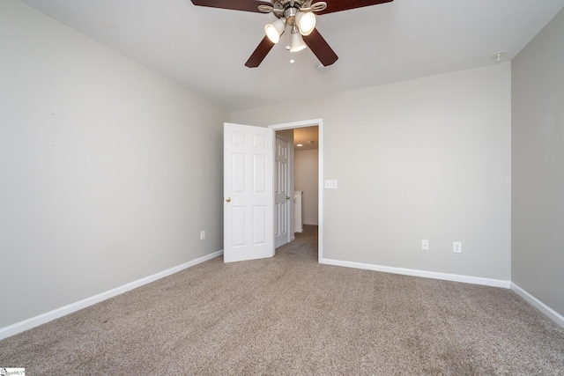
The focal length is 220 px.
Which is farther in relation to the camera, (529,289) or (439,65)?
(439,65)

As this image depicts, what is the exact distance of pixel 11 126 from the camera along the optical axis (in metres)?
1.57

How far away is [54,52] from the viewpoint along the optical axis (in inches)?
70.5

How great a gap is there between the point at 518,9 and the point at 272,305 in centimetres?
306

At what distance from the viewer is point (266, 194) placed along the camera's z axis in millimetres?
3463

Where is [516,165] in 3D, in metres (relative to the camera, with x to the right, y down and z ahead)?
(2.37, -0.23, 2.23)

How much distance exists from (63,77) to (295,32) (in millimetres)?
1948

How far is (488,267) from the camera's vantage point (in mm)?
2406

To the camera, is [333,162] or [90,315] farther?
[333,162]

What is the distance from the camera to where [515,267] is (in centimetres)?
226

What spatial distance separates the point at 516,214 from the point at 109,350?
3646mm

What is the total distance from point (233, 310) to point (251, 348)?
0.51 metres

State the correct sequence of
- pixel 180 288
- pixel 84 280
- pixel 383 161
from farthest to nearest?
pixel 383 161, pixel 180 288, pixel 84 280

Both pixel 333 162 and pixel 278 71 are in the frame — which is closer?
pixel 278 71

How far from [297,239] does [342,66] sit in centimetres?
332

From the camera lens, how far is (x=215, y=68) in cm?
251

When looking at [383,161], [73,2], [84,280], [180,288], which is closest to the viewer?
[73,2]

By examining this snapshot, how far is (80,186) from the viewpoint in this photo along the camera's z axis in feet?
6.38

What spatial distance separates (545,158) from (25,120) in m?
4.12

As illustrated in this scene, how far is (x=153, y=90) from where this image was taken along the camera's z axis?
2.59 metres

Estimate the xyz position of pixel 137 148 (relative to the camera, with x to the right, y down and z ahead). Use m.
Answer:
(-1.57, -0.43, 2.40)

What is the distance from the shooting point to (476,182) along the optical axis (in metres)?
2.45

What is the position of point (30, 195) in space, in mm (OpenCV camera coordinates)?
(-1885, 53, 1658)
